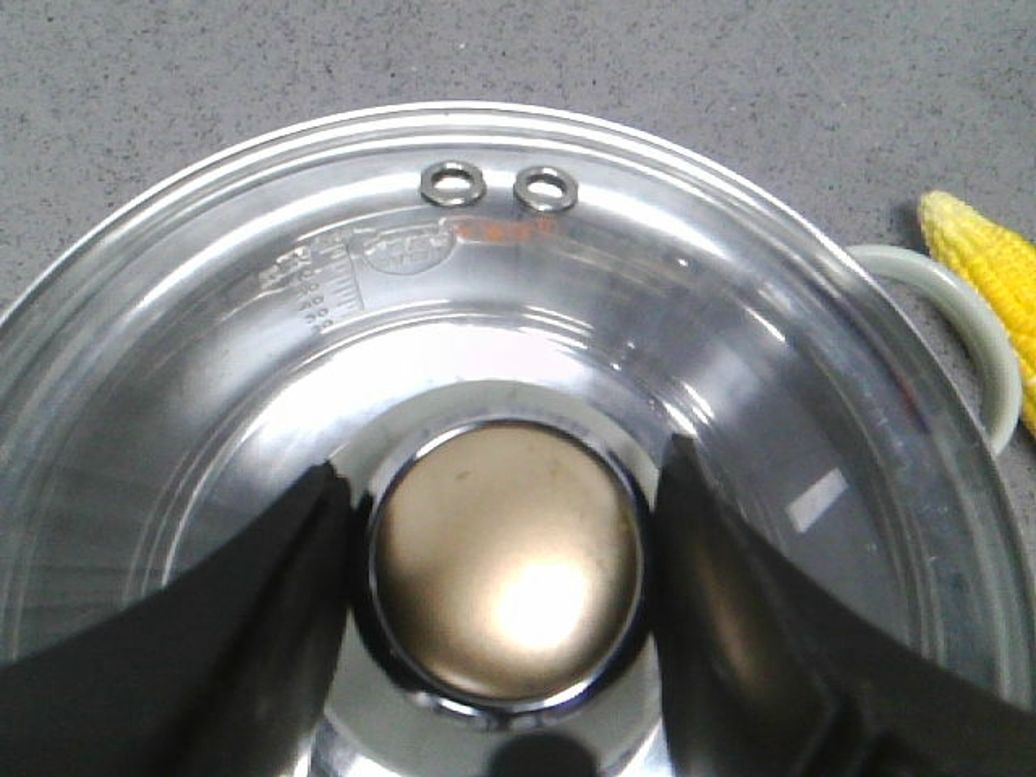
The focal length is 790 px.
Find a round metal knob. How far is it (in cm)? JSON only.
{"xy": [505, 536], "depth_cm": 10.8}
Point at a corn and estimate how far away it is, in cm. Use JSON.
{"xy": [991, 275], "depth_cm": 33.2}
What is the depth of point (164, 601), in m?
0.079
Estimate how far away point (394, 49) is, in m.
0.393
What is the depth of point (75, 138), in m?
0.359
